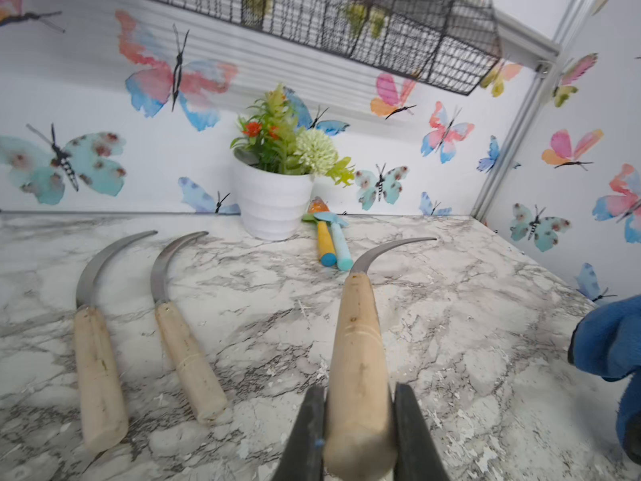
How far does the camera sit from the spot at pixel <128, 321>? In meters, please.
0.290 meters.
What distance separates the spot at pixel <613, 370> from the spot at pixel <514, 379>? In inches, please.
3.8 inches.
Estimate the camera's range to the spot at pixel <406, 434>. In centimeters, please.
7.0 centimeters.
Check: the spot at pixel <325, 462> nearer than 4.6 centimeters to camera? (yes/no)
No.
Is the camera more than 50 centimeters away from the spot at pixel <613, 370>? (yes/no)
No.
